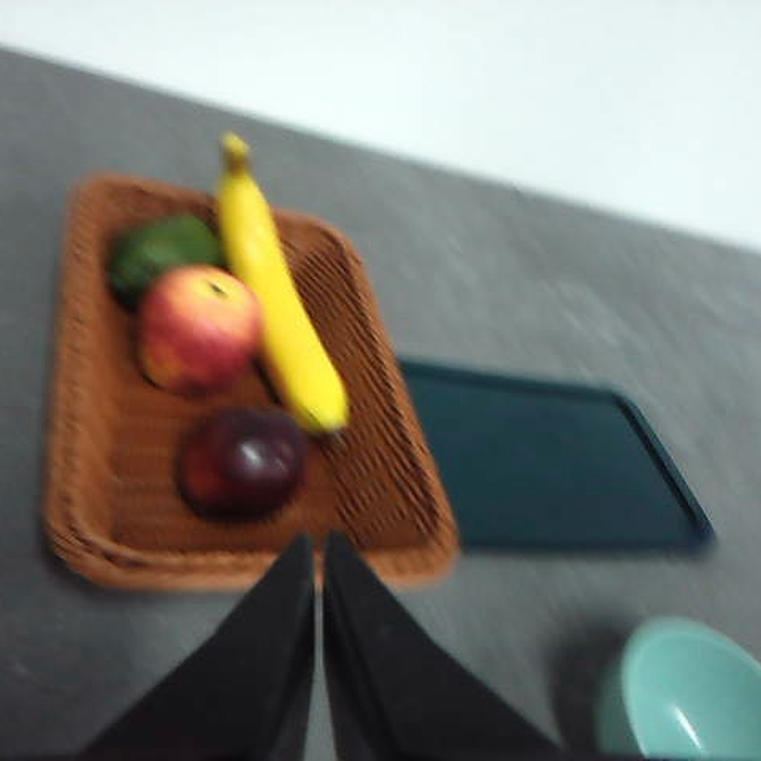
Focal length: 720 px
Would a robot be mistaken if it reported that the green fruit seen at (175, 241) appears right of the yellow banana seen at (305, 379) in the camera image? -> yes
Would a gripper moving from the yellow banana seen at (305, 379) to the green fruit seen at (175, 241) need to go leftward in the frame? -> yes
Which is nearer to bumping into the bottom border of the picture: the green fruit seen at (175, 241) or the yellow banana seen at (305, 379)? -> the yellow banana
Would the centre of the photo get closer to the brown wicker basket seen at (122, 527) if the brown wicker basket seen at (122, 527) were nudged slightly leftward? -> no
